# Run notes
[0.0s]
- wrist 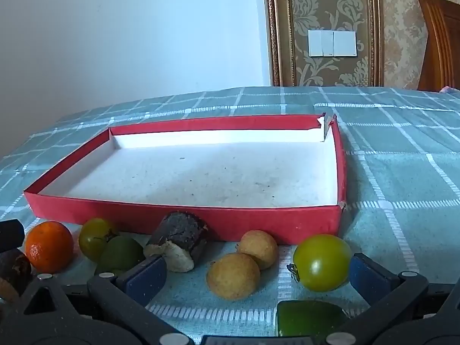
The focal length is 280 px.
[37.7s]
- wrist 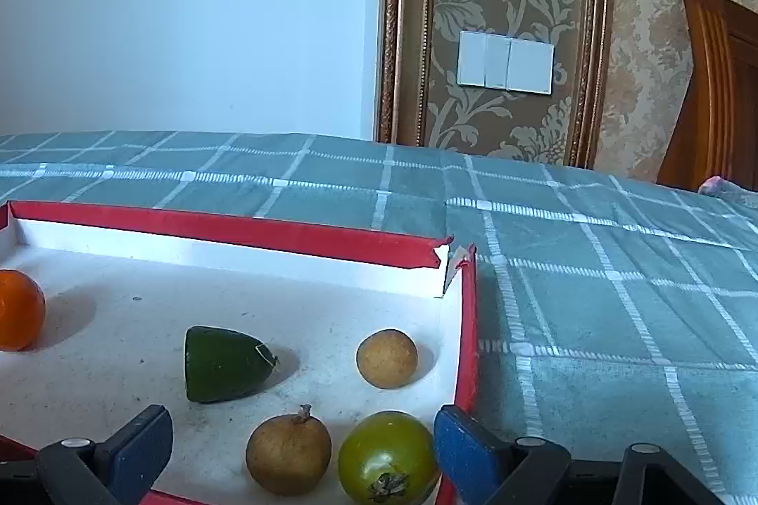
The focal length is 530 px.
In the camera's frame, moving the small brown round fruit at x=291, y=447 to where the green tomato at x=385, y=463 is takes 1.2 in to the right, 0.1 in down and 0.4 in back.
